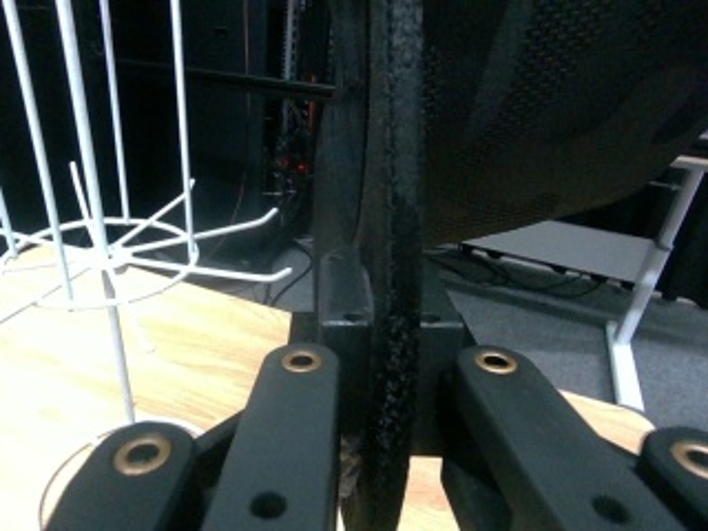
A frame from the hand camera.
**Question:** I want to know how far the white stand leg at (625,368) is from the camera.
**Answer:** 1.58 m

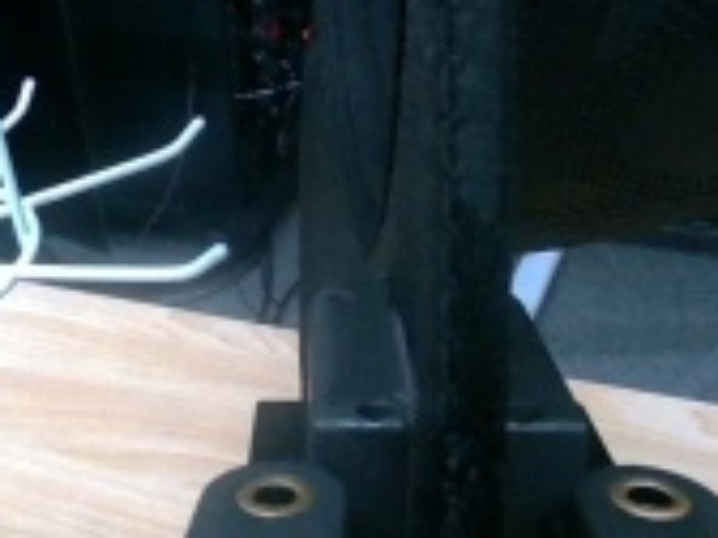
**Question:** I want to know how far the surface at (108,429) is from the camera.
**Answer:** 0.49 m

